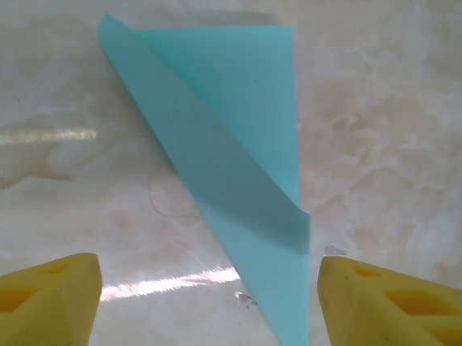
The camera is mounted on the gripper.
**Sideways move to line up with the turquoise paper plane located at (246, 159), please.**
1.7 centimetres right

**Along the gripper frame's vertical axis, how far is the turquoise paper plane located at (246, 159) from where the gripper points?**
0.2 centimetres up

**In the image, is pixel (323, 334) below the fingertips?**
yes

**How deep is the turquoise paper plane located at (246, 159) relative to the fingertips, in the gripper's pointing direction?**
6.7 centimetres

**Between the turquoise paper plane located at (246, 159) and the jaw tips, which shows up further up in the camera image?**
the turquoise paper plane located at (246, 159)

